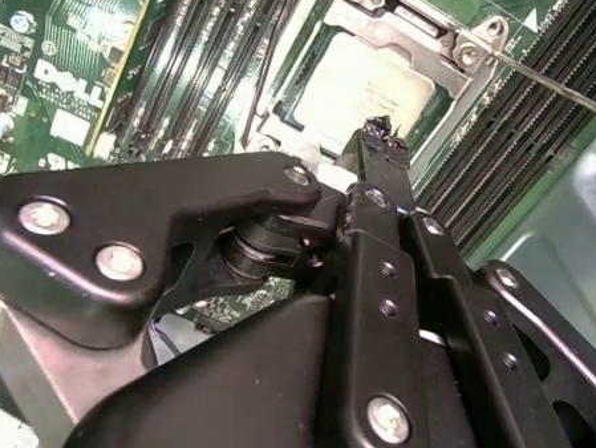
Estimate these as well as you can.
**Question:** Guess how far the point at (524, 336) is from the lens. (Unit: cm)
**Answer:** Maybe 10.9 centimetres.

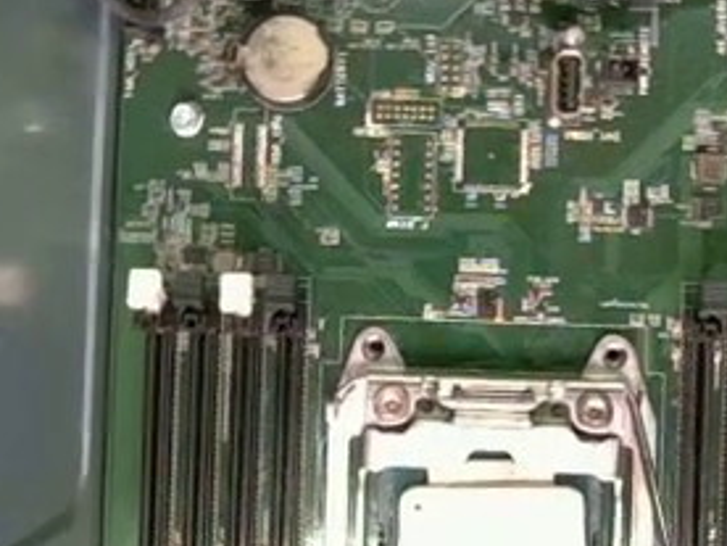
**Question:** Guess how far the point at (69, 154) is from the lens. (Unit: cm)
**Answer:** Maybe 23.2 centimetres.

